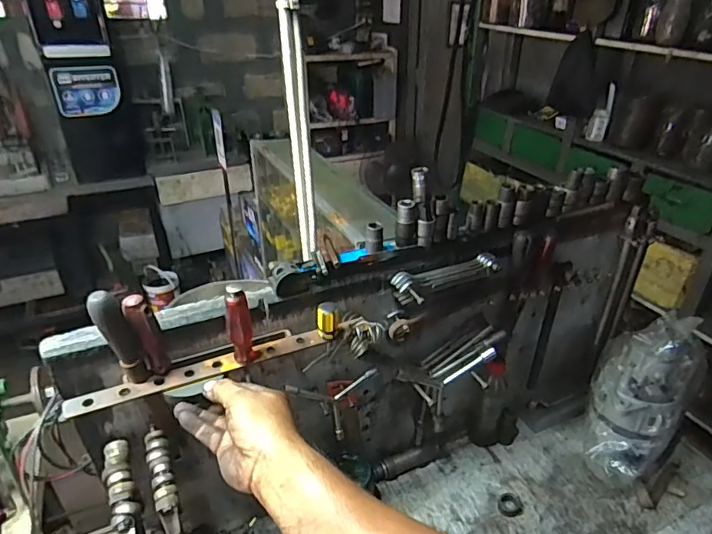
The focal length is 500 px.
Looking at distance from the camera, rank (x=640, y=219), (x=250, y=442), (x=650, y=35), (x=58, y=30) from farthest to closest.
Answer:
(x=58, y=30) → (x=650, y=35) → (x=640, y=219) → (x=250, y=442)

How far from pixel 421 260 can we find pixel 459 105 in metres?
1.83

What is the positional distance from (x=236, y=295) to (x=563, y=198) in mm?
485

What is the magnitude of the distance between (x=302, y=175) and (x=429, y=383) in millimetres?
340

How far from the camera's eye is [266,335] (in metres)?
0.61

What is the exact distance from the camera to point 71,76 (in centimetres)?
246.8

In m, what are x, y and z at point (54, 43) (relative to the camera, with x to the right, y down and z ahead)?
(-1.322, -0.981, 2.408)

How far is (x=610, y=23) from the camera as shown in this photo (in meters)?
1.56

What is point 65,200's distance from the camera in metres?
2.54

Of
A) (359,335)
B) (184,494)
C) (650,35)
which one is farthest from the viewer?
(650,35)

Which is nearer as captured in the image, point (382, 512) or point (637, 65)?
point (382, 512)

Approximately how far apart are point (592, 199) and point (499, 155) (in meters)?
1.49

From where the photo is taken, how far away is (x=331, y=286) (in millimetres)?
621

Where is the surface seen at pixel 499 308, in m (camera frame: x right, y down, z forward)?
(0.220, 0.064, 0.748)

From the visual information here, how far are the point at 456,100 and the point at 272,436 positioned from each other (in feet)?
7.05

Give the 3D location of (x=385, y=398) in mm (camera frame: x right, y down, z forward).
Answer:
(48, 205, 766)

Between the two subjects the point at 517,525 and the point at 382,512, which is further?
the point at 517,525

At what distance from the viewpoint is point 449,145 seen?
8.239 ft

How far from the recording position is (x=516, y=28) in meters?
1.88

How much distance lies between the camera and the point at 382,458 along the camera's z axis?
32.21 inches

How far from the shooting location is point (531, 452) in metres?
0.86

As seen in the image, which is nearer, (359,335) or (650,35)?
(359,335)

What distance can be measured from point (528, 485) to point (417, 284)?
17.02 inches
